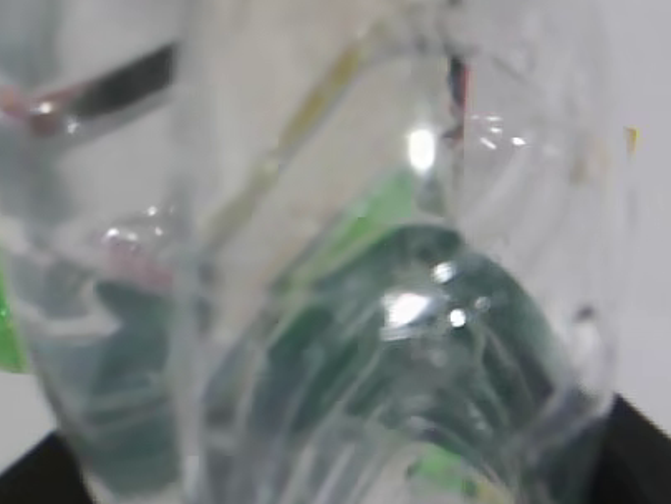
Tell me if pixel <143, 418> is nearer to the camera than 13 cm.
Yes.
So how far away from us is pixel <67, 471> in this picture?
8.5 cm.
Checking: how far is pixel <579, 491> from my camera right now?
8.9 cm.
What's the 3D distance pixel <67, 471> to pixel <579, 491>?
5.4 cm.
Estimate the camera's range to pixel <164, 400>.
10.2 cm.
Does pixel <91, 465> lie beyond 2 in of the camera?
Yes.
